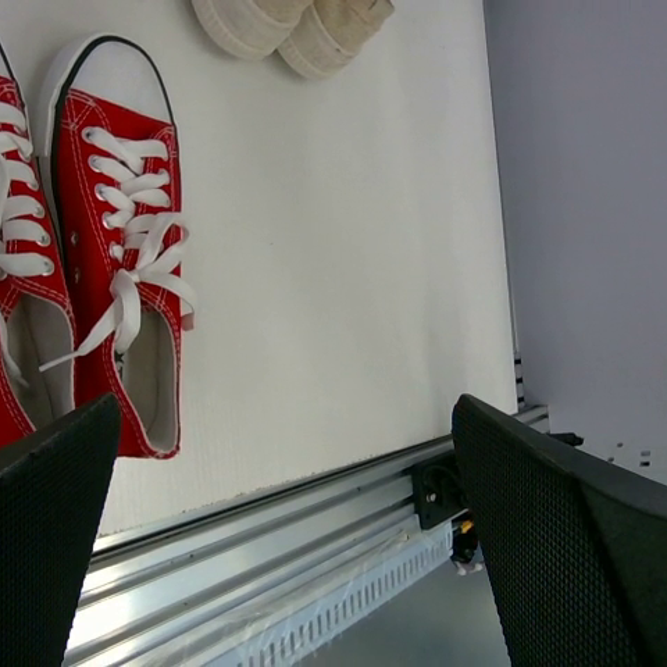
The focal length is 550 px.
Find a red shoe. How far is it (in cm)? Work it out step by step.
Pixel: (106, 131)
Edge pixels: (94, 36), (145, 454)
Size in pixels = sqrt((145 - 94)^2 + (454 - 36)^2) = 421 px
Actual size ≈ 23.1 cm
Distance from the camera = focal length * actual size / size in pixels = 550 * 23.1 / 421 = 30.2 cm
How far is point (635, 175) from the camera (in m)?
0.775
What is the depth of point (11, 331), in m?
0.256
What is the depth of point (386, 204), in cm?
57.9
